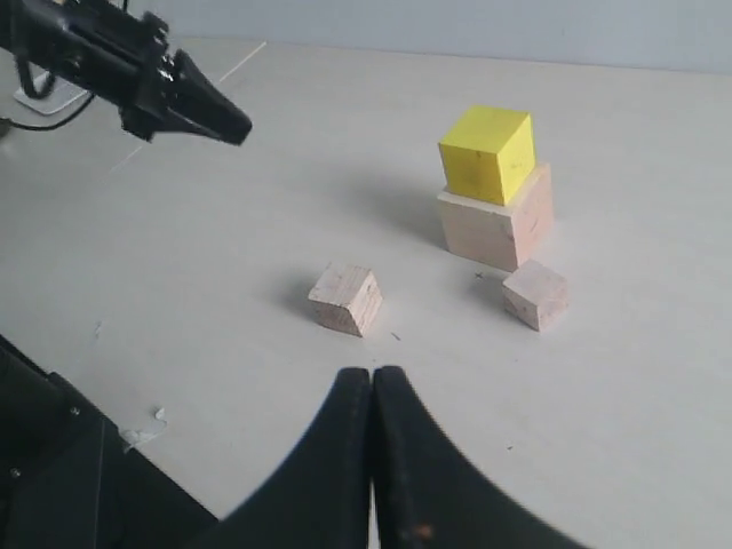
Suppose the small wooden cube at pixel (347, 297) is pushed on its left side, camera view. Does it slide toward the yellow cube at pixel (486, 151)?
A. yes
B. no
A
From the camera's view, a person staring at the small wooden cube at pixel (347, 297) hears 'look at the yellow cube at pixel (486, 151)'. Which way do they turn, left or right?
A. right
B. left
A
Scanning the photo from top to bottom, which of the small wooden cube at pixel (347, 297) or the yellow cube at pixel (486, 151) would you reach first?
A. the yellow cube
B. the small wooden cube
A
